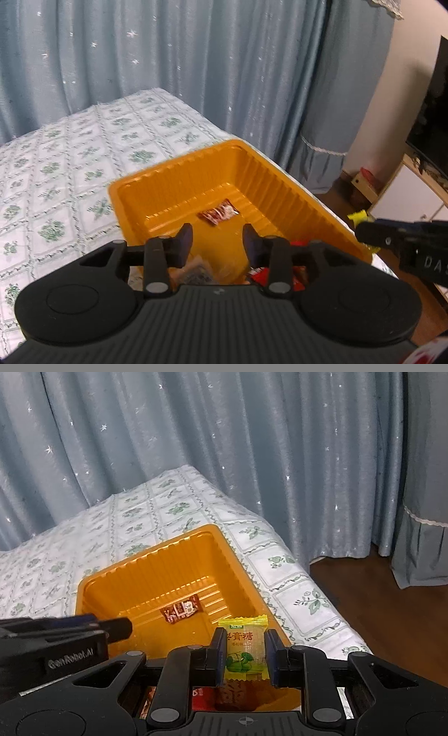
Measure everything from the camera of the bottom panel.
Distance of the shiny orange ribbed plastic tray near column 235, row 568 relative to the spot at pixel column 432, row 583? Tell me briefly.
Answer: I'd say 131.2 cm.
Which has the larger distance to the camera, the spot at pixel column 363, row 686 or the shiny orange ribbed plastic tray near column 235, row 568? Tell me briefly.
Answer: Farther: the shiny orange ribbed plastic tray near column 235, row 568
Tell me the distance from the viewpoint to the spot at pixel column 432, row 583. Tell me briefly.
Answer: Looks like 110.3 cm.
camera to the spot at pixel column 397, row 594 distance pls
Tell me briefly.
Answer: The camera is 116.3 cm from the spot at pixel column 397, row 594.
Give me the difference in range between the spot at pixel column 289, row 523 and the spot at pixel column 201, row 506, the first being farther. Tell me briefly.
Answer: By about 48.9 cm.
